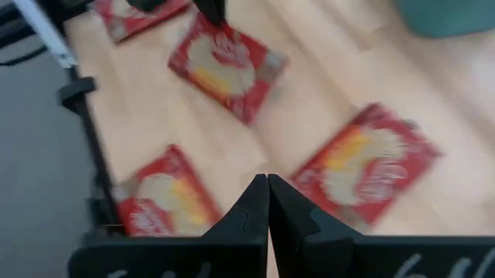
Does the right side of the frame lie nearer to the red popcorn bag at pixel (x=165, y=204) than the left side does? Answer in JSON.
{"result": "no"}

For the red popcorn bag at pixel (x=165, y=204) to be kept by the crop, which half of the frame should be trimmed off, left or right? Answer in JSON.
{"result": "right"}

